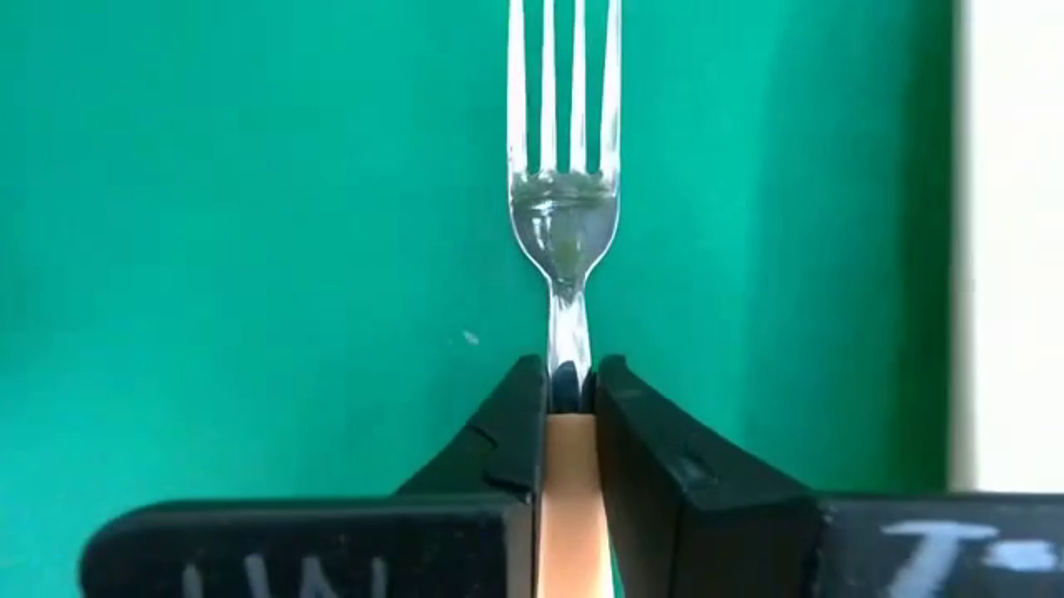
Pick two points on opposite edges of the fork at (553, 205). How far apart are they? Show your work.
Real size ~ 2.2 cm
Opposite edges: (509, 205), (617, 205)
Apparent size = 617 - 509 = 108 px
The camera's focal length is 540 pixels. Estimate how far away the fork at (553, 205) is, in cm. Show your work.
Distance from the camera = focal length * real size / apparent size = 540 * 2.2 / 108 = 11.0 cm
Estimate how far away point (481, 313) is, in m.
0.132
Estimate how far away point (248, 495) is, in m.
0.125
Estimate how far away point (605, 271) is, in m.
0.133
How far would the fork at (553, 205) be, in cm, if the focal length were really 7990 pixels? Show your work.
Distance from the camera = focal length * real size / apparent size = 7990 * 2.2 / 108 = 162.8 cm
